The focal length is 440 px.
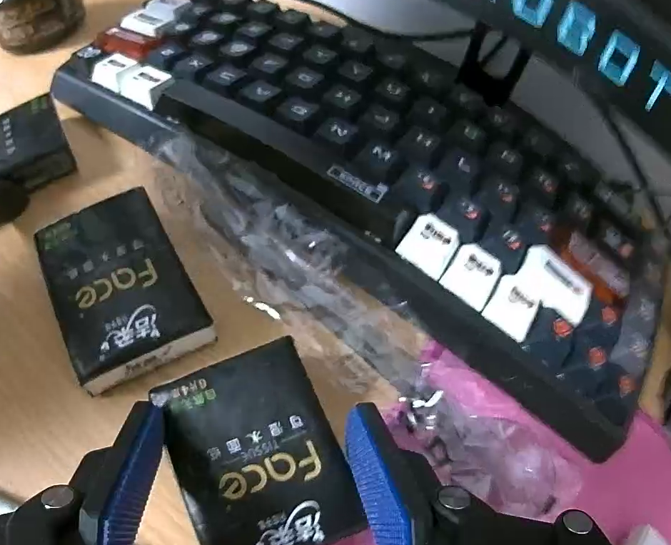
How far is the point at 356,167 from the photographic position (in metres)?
0.16

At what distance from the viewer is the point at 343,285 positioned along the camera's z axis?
15.3 centimetres

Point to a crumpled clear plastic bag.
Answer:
(295, 263)

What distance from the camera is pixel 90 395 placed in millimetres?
128

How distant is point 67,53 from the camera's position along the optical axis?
0.696ft

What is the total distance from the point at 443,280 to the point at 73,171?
0.16 metres

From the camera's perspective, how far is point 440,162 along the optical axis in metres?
0.17

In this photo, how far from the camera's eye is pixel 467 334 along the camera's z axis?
147 mm

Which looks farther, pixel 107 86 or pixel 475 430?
pixel 107 86

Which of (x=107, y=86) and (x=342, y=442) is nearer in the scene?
(x=342, y=442)

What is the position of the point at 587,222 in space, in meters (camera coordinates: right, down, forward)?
(0.108, -0.022, 0.165)

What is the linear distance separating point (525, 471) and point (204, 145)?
6.57 inches

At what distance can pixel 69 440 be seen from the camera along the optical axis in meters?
0.12

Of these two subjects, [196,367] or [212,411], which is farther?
[196,367]

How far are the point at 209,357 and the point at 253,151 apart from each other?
78 mm

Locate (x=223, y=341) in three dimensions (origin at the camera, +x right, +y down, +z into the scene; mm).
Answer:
(-39, 24, 147)

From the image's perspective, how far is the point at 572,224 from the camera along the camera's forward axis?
0.16m

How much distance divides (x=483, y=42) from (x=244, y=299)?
0.616ft
